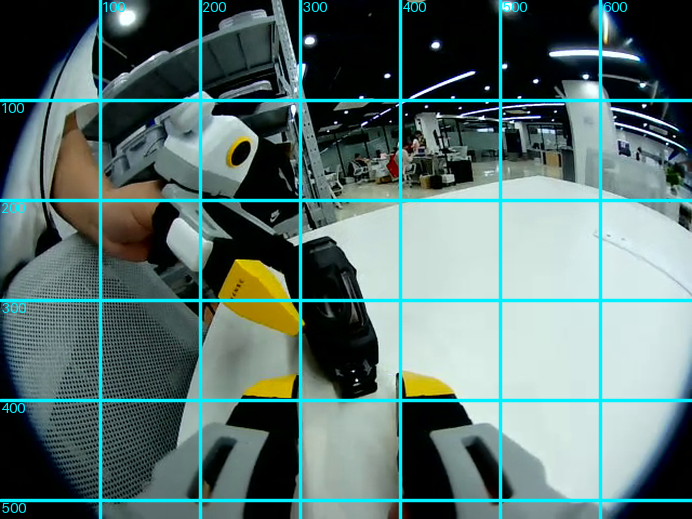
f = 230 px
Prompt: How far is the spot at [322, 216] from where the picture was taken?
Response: 970mm

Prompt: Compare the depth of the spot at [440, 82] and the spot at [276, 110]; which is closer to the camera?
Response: The spot at [276, 110]

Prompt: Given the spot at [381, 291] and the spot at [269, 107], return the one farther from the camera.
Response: The spot at [269, 107]

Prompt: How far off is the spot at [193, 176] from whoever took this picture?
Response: 124mm

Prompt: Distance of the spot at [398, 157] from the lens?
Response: 4610mm

